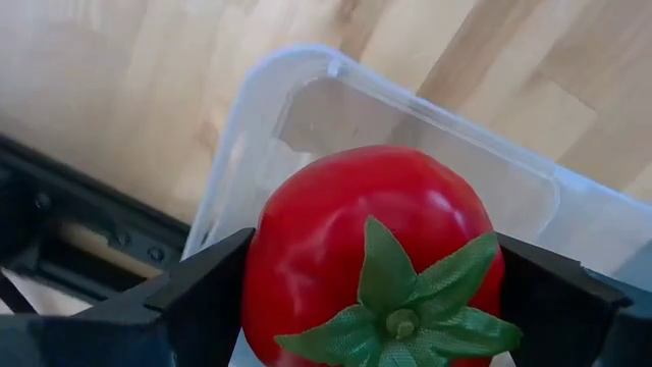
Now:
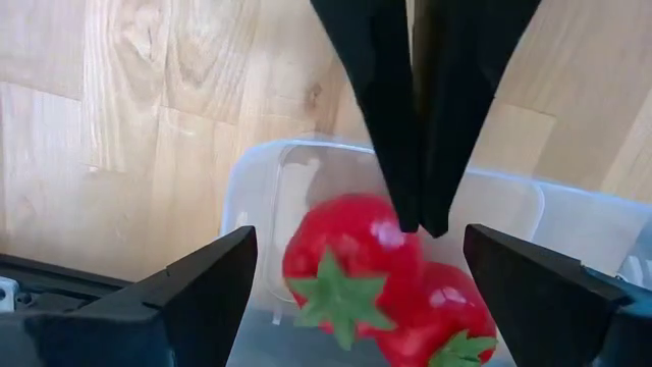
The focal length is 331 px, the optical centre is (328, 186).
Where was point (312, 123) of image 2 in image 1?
[338, 38]
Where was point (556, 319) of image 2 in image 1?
on the gripper
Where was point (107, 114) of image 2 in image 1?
out of view
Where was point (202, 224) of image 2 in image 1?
[178, 124]
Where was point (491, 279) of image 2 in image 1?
on the gripper
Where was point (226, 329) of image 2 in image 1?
on the gripper
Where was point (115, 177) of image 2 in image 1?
[85, 36]
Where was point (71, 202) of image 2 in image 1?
[20, 51]
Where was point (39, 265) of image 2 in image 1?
out of view
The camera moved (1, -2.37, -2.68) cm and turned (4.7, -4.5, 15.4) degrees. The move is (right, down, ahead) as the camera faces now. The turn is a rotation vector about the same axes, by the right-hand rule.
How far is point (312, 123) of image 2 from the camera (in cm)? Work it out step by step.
Match in image 1: (338, 38)
Lens distortion: small
Corrected for the turn = (338, 38) rotated by (-4.7, 4.5, -15.4) degrees = (328, 68)
Parallax in y = 68 − 123 = -55 px
Pixels from centre = 68 − 186 = -118 px
Depth = (focal length × move down − pixels from centre × move ahead) / parallax = (331 × (-2.37) − (-118) × (-2.68)) / (-55) = (-784.47 − 316.24) / (-55) = -1100.71 / (-55) = 20.0 cm
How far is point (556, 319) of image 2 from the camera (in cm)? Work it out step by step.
Match in image 1: it moves with the camera, so can't triangulate
Depth ≈ 6.8 cm
